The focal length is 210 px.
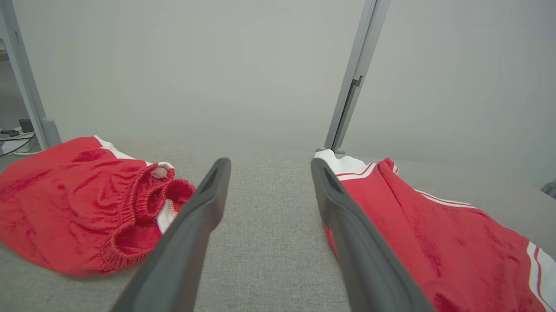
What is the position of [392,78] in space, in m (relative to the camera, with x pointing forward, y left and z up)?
(0.661, -0.368, 0.233)

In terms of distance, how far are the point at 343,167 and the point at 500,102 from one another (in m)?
0.747

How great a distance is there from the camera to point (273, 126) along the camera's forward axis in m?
0.729

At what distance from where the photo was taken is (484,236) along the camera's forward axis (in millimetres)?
269

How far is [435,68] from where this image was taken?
646 millimetres

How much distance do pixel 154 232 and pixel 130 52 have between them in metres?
0.614

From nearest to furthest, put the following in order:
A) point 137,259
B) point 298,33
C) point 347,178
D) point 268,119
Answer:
point 137,259
point 347,178
point 298,33
point 268,119

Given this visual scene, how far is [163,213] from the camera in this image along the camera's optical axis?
0.233 metres

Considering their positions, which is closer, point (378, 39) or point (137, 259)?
point (137, 259)

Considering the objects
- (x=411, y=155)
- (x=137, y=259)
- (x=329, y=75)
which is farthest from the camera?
(x=411, y=155)

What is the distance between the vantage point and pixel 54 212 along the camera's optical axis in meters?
0.210

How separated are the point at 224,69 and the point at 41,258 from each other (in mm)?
572

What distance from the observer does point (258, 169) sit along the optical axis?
1.204ft

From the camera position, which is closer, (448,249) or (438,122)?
(448,249)

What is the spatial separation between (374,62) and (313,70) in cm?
18.8

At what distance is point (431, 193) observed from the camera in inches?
14.50

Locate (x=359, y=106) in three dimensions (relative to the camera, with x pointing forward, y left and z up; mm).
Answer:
(707, -280, 150)

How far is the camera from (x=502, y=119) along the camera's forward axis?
2.396ft

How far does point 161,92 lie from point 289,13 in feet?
1.470

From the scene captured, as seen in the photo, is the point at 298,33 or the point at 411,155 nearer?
the point at 298,33

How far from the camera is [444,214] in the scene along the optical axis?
294 millimetres

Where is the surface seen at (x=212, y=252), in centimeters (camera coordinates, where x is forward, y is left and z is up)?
(22.0, 6.6, -10.5)

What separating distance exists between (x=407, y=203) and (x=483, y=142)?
77.6cm
